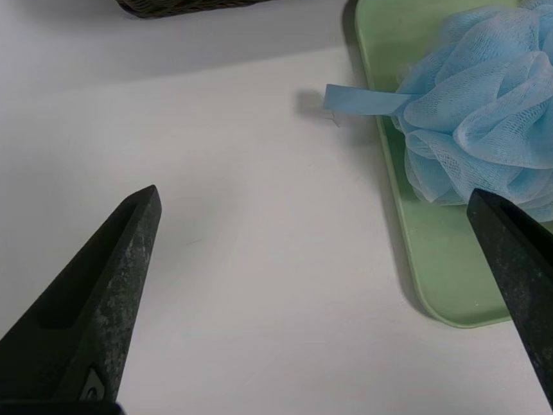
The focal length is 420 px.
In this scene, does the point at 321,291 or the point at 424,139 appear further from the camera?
the point at 321,291

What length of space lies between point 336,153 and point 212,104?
0.10 metres

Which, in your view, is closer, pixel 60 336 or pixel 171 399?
pixel 60 336

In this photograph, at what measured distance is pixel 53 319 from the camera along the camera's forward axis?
0.254 feet

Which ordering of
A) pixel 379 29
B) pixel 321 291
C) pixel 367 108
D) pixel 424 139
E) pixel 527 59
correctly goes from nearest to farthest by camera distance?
pixel 527 59 < pixel 424 139 < pixel 367 108 < pixel 321 291 < pixel 379 29

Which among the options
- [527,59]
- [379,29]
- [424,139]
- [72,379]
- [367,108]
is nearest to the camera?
[72,379]

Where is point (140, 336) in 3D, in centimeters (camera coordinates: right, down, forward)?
(-9.4, 9.0, 28.8)

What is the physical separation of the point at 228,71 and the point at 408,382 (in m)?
0.26

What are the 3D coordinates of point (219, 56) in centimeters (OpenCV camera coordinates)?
(-4.4, -11.7, 32.5)

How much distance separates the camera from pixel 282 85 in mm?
321

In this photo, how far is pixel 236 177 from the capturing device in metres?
0.31

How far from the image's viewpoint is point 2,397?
62 millimetres

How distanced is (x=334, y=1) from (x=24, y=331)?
1.094ft

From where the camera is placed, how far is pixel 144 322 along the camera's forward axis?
290mm

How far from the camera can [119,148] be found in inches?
12.26

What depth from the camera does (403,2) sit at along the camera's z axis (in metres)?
0.33

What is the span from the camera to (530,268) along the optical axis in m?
0.09

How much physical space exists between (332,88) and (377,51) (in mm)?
75

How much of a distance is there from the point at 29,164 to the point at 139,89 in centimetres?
9.8

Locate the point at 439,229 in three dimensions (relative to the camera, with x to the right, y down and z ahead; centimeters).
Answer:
(11.9, 1.6, 29.9)

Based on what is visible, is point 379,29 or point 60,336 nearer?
point 60,336

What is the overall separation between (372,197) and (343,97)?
0.08 meters

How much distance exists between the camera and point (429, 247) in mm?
297
